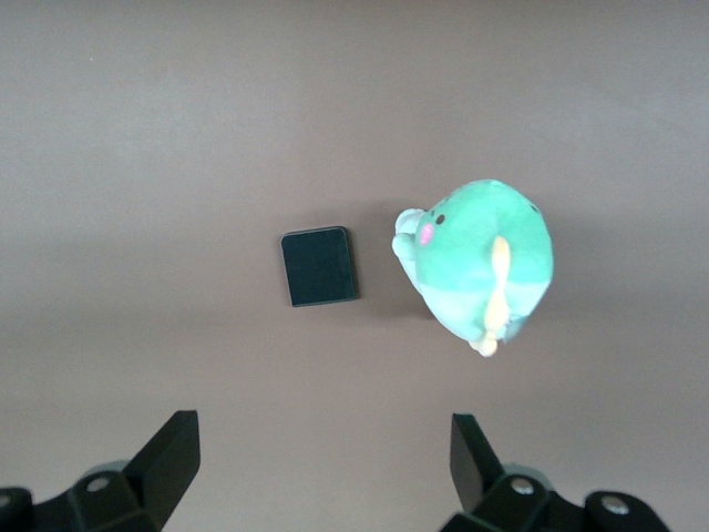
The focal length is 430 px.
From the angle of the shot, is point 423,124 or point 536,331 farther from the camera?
point 536,331

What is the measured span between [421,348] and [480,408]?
0.10m

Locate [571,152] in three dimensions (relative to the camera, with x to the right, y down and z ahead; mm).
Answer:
(223, -120, 444)

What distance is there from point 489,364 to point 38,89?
580 mm

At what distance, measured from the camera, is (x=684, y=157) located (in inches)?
17.36

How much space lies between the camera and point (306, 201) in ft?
1.53

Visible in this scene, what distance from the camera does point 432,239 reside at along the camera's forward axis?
0.32 metres

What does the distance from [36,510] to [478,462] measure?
0.366 ft

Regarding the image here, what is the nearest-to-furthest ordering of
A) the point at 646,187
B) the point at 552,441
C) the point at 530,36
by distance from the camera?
1. the point at 530,36
2. the point at 646,187
3. the point at 552,441

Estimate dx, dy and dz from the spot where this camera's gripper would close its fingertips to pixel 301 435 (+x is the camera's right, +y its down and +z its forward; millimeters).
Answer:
(-58, 148, 367)

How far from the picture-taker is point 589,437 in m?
0.52

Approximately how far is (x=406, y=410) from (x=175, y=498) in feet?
1.37

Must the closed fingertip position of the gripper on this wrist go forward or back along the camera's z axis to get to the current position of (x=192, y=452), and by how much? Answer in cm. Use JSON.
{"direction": "back", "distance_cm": 1.8}

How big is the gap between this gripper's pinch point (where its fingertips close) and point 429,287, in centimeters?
18.3

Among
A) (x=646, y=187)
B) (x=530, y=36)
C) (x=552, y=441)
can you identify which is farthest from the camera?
(x=552, y=441)

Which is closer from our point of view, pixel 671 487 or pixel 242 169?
pixel 242 169

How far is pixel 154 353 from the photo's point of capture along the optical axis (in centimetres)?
51.4

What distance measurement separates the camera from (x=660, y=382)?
1.628ft

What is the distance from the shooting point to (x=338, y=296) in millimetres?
481

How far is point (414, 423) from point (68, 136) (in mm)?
511

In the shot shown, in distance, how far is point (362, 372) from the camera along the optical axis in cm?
50.9

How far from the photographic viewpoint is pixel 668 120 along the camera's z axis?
17.08 inches

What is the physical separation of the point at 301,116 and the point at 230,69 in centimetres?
8.7

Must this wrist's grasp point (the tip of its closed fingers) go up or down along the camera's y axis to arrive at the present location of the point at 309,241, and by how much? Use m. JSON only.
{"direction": "up", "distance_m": 0.089}

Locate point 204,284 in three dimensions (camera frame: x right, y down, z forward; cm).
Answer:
(-17.6, 1.9, 49.2)

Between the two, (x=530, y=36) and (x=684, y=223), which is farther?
(x=684, y=223)

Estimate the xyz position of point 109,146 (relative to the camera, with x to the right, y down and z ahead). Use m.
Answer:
(-0.269, -0.131, 0.461)
